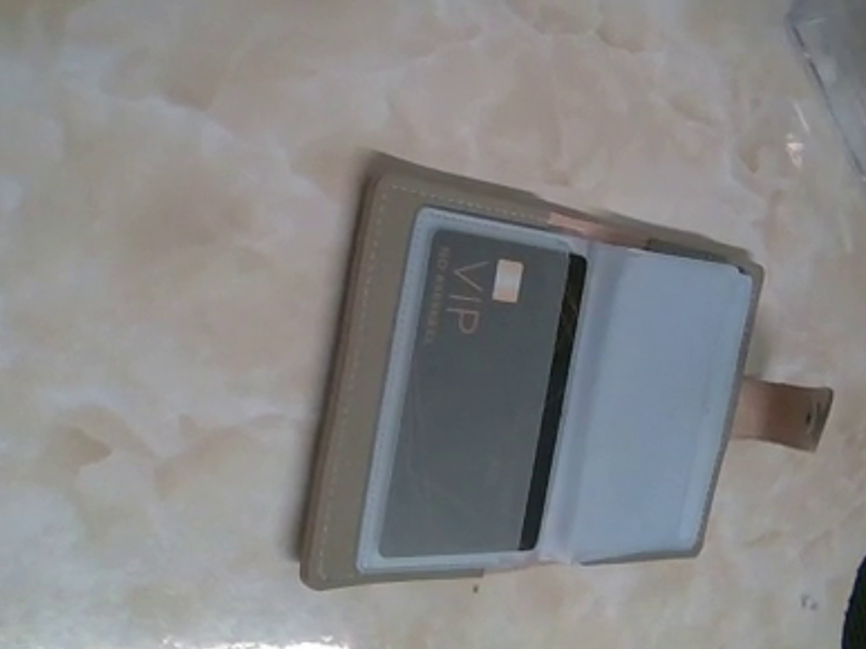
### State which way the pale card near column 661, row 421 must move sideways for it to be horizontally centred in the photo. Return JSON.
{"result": "left"}

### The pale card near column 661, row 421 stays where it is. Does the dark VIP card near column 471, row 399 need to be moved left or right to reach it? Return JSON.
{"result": "right"}

